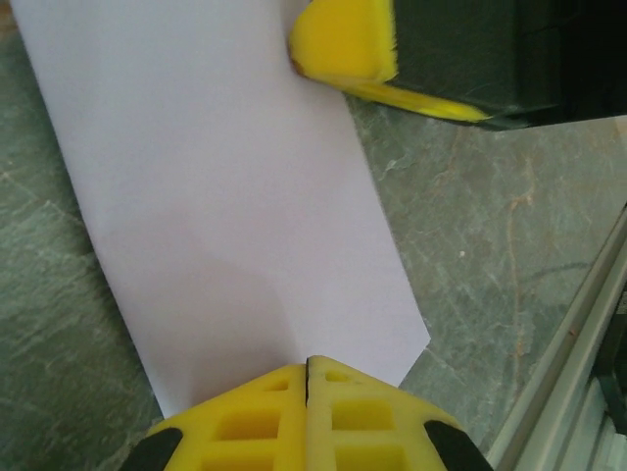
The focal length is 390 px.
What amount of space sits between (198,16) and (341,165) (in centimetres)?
6.2

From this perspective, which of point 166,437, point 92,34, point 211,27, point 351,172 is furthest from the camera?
point 351,172

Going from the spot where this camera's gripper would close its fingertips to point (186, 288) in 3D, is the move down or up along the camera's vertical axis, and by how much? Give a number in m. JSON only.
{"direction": "up", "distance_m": 0.022}

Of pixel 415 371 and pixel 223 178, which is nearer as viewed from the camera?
pixel 223 178

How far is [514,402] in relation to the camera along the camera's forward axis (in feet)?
0.604

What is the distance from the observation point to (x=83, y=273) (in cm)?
7.8

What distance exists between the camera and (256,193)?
0.108m

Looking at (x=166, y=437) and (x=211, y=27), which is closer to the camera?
(x=166, y=437)

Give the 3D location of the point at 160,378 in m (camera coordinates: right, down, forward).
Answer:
(-0.032, 0.031, 0.084)

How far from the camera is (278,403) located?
7.1 centimetres

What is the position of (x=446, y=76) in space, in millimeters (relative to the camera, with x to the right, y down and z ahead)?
(36, -42, 101)

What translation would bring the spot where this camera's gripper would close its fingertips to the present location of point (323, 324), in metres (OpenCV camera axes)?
(0.003, -0.008, 0.024)

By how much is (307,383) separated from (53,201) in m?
0.063

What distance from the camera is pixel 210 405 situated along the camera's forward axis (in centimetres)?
6.9

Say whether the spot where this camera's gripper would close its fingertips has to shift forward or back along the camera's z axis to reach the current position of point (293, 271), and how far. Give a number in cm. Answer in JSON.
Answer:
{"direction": "forward", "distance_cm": 1.9}

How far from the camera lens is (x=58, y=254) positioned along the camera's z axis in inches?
2.99

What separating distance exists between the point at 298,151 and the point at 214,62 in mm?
35

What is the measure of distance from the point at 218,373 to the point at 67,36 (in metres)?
0.082

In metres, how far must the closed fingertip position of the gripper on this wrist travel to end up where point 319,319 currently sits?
0.025

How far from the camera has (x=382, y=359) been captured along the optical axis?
132 mm

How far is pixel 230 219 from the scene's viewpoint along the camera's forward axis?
10.1cm

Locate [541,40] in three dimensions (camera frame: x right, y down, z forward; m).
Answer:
(0.061, -0.052, 0.101)

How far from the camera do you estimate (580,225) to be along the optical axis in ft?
0.985

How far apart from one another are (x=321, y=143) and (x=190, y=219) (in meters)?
0.055

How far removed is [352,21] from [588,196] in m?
0.320

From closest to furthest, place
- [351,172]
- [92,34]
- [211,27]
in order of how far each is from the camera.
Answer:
[92,34] < [211,27] < [351,172]

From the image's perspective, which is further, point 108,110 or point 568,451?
point 568,451
